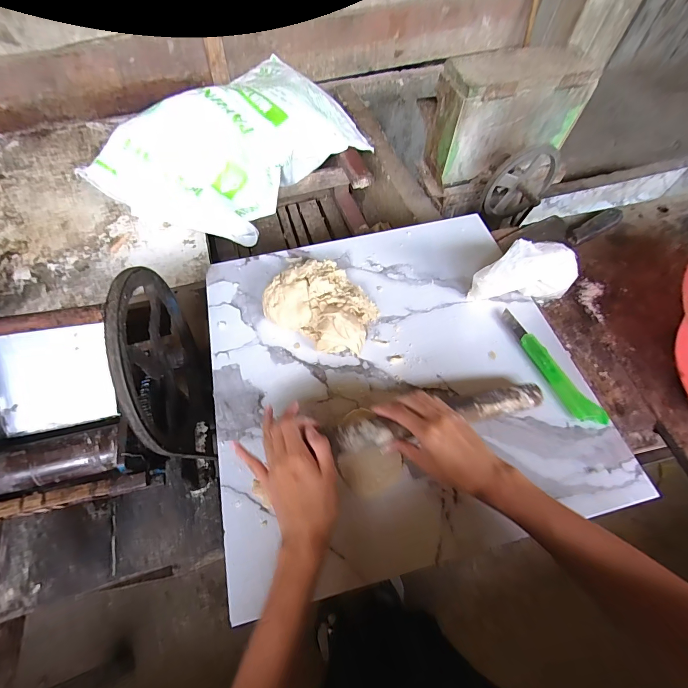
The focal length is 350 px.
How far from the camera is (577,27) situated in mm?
1320

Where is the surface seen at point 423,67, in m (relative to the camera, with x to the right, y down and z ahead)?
(0.331, -1.159, 1.466)

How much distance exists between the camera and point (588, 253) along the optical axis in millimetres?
600

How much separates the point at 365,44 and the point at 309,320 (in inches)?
53.31

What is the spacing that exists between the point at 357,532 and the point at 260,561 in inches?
4.35

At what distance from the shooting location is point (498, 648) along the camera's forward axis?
3.181 ft

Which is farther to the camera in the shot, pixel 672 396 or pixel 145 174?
pixel 145 174

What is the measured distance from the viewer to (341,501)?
406 mm

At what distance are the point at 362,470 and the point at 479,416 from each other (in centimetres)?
15.4

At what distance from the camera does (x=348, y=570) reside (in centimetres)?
37.3

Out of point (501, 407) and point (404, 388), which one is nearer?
point (501, 407)

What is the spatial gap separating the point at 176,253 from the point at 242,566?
75.6 cm

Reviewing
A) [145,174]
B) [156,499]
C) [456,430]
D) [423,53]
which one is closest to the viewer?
[456,430]

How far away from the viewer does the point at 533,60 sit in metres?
0.819

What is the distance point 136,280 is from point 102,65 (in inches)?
44.84

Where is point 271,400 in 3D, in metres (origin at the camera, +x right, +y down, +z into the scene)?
(-0.097, 0.076, 0.471)

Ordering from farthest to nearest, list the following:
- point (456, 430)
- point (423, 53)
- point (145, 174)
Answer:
point (423, 53)
point (145, 174)
point (456, 430)

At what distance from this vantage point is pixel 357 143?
3.301ft

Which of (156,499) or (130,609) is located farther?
(130,609)

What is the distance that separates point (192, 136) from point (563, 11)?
1.501 m

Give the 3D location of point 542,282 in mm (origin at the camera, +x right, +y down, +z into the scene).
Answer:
(292, -90, 514)

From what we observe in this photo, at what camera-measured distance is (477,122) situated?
0.820 m

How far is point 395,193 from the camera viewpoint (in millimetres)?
1025
